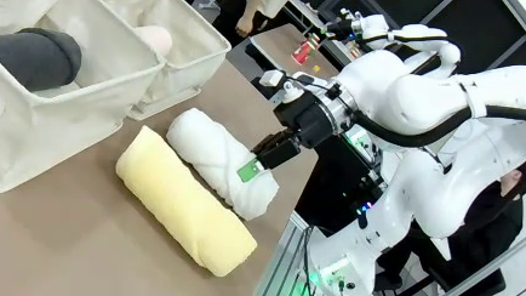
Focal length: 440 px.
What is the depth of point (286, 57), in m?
2.195
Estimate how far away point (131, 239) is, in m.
0.544
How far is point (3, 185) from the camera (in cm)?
44.5
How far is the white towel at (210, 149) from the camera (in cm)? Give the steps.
Physical span: about 20.7 cm
Edges: (177, 116), (267, 206)
Apparent span = sqrt((267 - 177)^2 + (206 - 116)^2) = 127 px
Distance from the camera = focal length * physical span / apparent span = 440 * 20.7 / 127 = 71.7 cm
